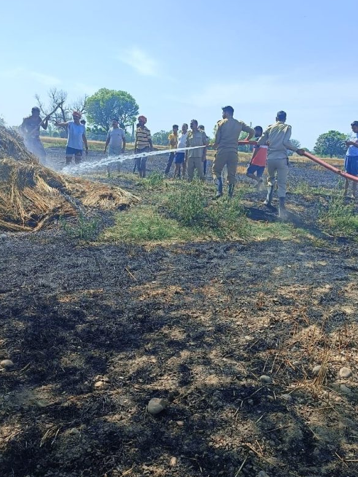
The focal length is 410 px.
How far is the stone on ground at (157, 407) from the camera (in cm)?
225.6
